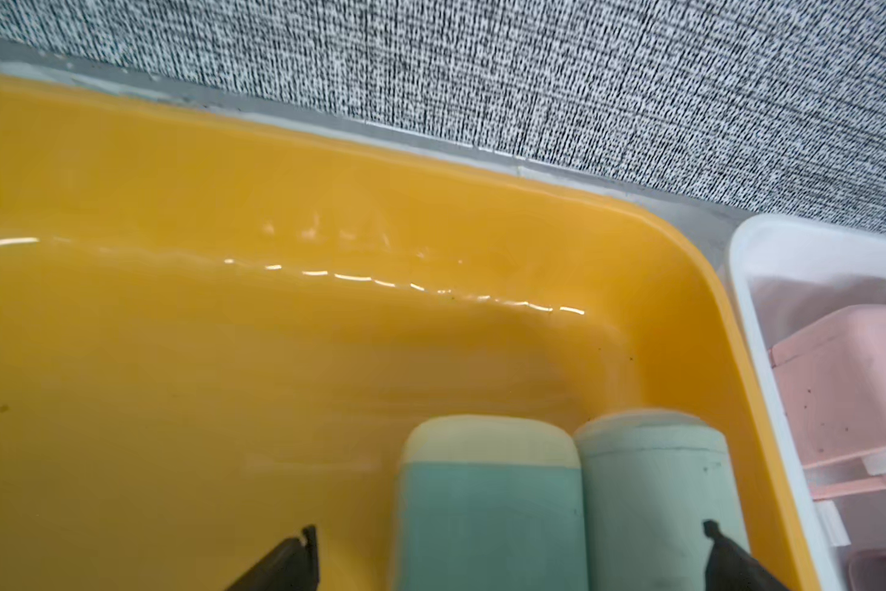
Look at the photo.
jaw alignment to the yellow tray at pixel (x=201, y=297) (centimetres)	14.0 left; 1.3 up
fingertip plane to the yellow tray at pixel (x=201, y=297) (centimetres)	11.4
